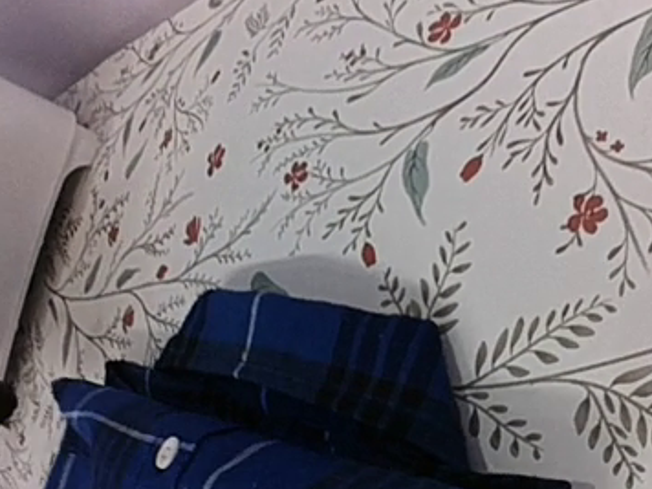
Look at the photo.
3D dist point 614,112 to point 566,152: 2.0 centimetres
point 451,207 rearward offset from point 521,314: 3.1 centimetres
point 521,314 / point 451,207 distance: 4.8 centimetres
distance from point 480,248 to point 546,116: 4.9 centimetres
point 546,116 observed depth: 19.2 centimetres
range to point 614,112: 17.5 centimetres
